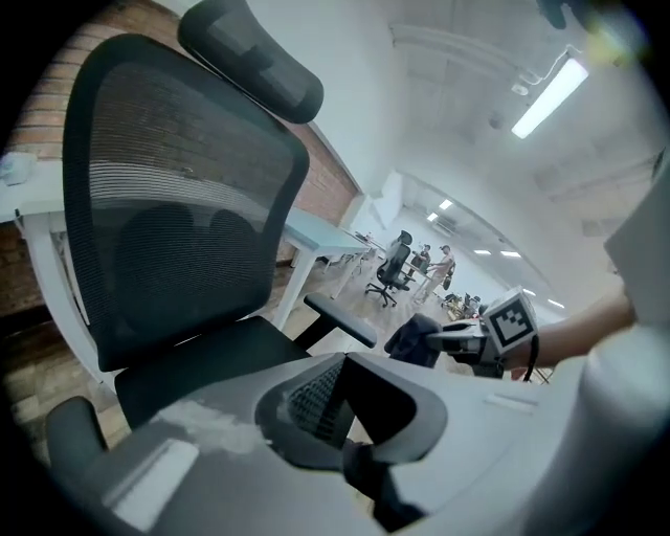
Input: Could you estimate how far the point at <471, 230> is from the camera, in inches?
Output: 155.6 inches
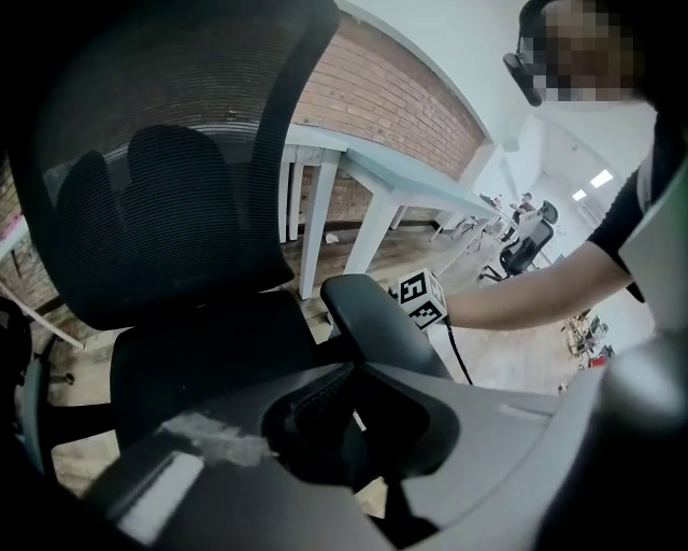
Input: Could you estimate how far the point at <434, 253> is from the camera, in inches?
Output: 66.2 inches
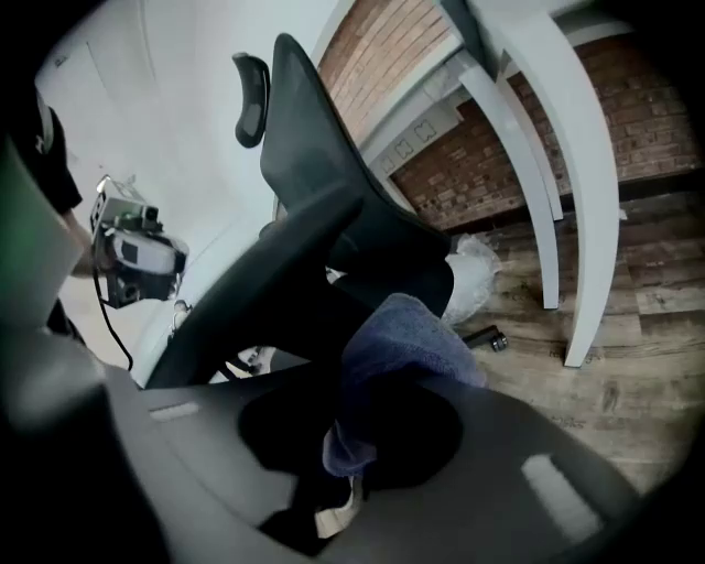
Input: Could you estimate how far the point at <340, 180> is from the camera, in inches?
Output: 11.1 inches
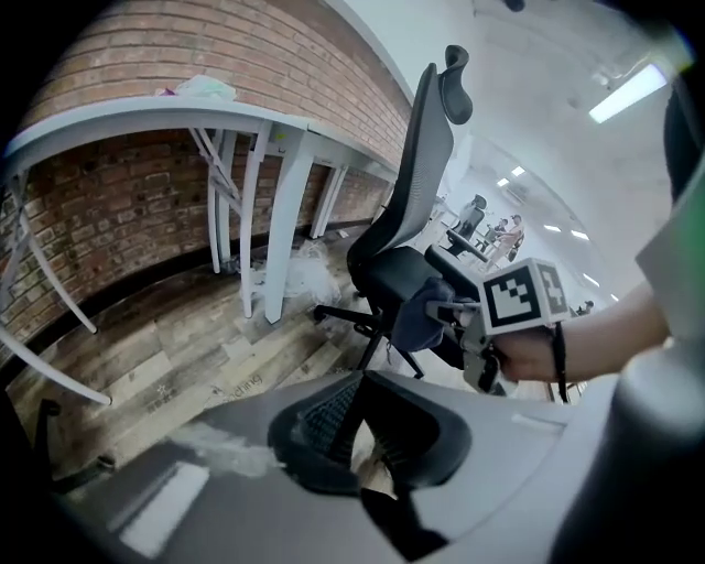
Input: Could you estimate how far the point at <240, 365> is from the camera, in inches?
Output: 21.1 inches
